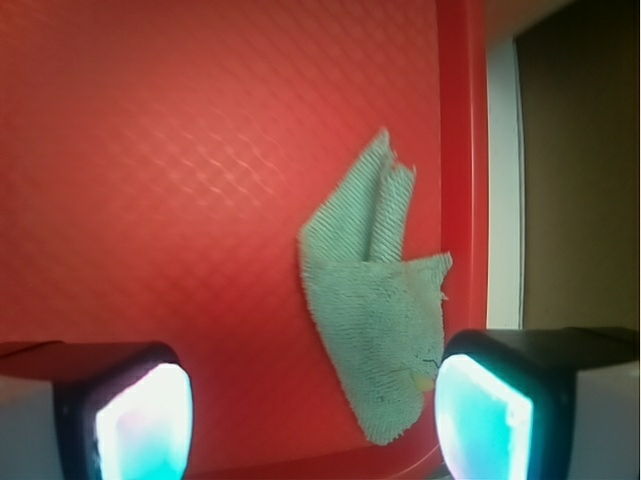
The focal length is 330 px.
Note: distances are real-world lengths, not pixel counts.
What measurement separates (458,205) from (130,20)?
0.173 metres

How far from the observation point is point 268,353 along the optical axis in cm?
15.4

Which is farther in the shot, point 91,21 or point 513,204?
point 513,204

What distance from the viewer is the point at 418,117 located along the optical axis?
6.58 inches

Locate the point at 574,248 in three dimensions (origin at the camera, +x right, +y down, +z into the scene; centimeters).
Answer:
(13.7, 0.2, 15.9)

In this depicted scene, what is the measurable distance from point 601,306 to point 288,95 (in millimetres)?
180

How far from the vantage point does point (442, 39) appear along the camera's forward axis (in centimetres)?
16.9

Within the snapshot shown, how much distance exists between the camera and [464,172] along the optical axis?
16.4 cm

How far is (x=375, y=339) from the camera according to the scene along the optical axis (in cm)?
14.4

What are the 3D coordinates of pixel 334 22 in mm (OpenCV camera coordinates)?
(14, -108, 155)

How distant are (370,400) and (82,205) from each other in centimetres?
15.0

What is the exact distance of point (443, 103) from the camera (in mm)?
170

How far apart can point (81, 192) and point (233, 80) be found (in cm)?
8.0

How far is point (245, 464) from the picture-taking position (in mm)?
154

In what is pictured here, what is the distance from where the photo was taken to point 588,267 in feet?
0.498

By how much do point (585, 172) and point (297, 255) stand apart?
0.145m

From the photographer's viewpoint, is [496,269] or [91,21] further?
[496,269]

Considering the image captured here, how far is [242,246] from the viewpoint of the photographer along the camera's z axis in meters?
0.149

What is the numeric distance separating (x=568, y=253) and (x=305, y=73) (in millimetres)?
160

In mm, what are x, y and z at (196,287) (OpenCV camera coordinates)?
(-47, 19, 144)
